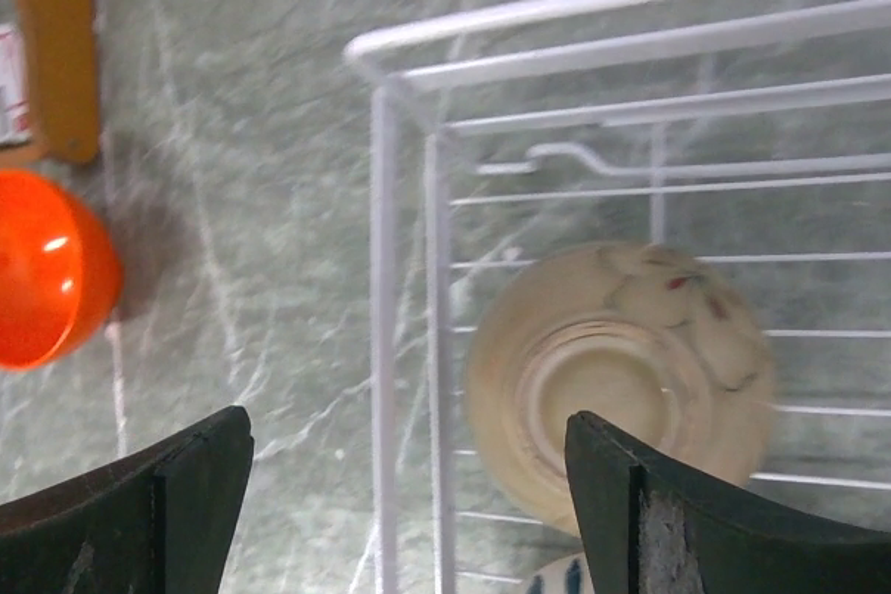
Centering the tool tip on the dish rack near (x=528, y=148) calls for a sideways translation of 0.050 m to the right.
The gap between the jaw tips and the bright orange-red round bowl near (x=33, y=266) is about 0.329 m.
In the gripper's forward direction, the gap from the tips to the dish rack near (x=528, y=148) measures 0.168 m.
